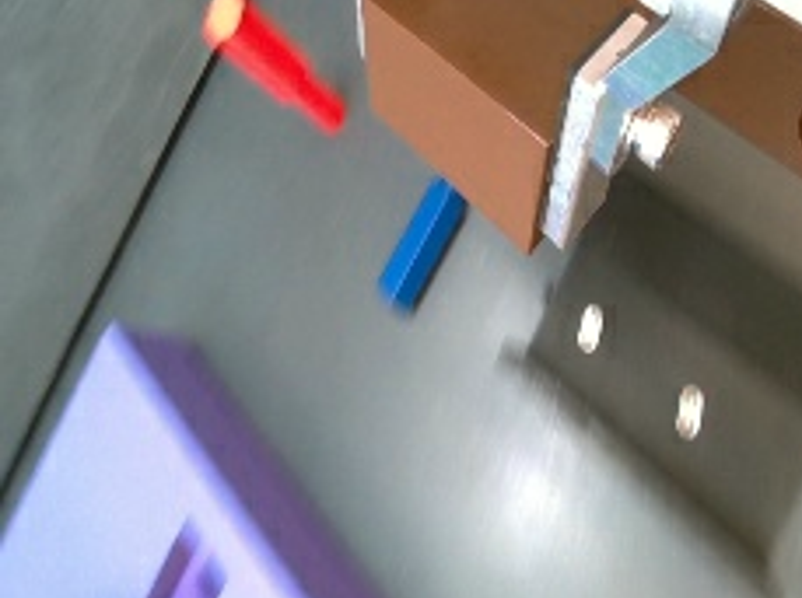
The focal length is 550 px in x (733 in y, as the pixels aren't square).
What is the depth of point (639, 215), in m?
0.272
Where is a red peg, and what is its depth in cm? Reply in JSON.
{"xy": [236, 26], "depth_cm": 25.6}
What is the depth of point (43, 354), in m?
0.382
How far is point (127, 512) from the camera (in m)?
0.285
